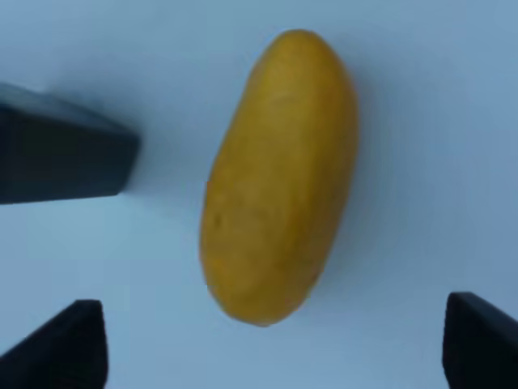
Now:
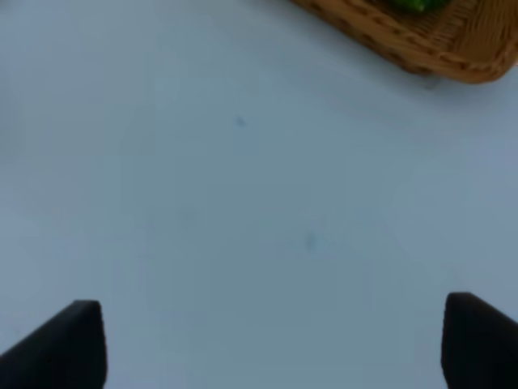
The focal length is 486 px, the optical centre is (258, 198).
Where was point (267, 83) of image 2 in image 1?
out of view
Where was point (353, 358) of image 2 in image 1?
out of view
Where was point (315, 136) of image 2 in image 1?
out of view
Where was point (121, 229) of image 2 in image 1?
[421, 317]
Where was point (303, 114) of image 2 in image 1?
out of view
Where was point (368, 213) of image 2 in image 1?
out of view
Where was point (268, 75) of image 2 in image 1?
out of view
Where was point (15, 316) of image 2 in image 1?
out of view
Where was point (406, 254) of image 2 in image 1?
out of view
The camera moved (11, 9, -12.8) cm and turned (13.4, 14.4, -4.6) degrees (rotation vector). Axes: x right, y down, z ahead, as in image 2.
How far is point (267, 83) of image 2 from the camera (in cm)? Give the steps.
Match in image 1: out of view, so can't triangulate
Estimated depth ≈ 38.7 cm
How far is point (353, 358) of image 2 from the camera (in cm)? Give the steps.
Match in image 1: out of view, so can't triangulate
Estimated depth ≈ 34.6 cm
